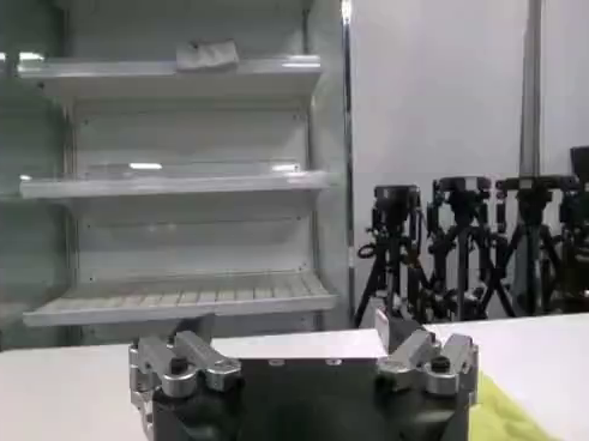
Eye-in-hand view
What's the distance from my viewpoint to the point at (198, 36)? In cm, please. Answer in JSON.
=> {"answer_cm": 153}
Quick one: depth of the shirt at pixel (512, 414)? In cm, please. Answer in JSON.
=> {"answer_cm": 44}
Work out how far the point at (336, 291) is from the camera's viewpoint. In cm, please. Answer in JSON.
=> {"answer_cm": 121}
Is the point at (259, 112) less than 370 cm out from the lens? Answer in JSON.
=> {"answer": true}
quick q: the point at (23, 153) under 79 cm from the cam? Answer in JSON.
=> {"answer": false}
Does the camera see the point at (98, 156) at a greater distance than the point at (421, 165)? Answer in JSON.
=> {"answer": false}
Tell me how far into the scene the point at (240, 153) sits, measured from the camera. In cm, please. Answer in JSON.
=> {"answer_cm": 156}
